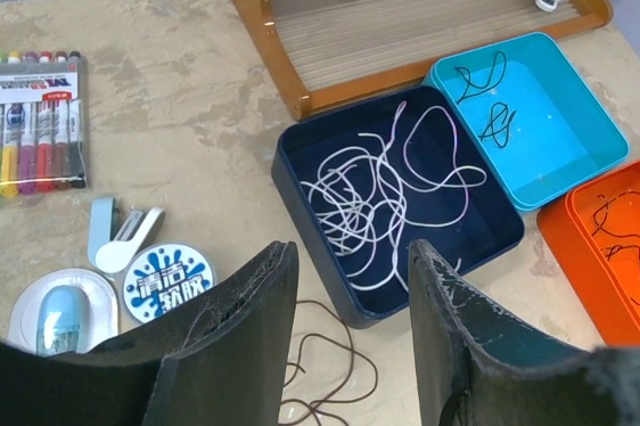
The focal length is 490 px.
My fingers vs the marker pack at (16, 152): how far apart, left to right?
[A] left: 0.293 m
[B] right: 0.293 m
A

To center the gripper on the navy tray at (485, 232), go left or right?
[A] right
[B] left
A

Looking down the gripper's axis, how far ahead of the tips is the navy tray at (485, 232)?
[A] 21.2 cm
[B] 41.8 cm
A

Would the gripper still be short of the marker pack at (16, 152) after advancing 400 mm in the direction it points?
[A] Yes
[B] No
B

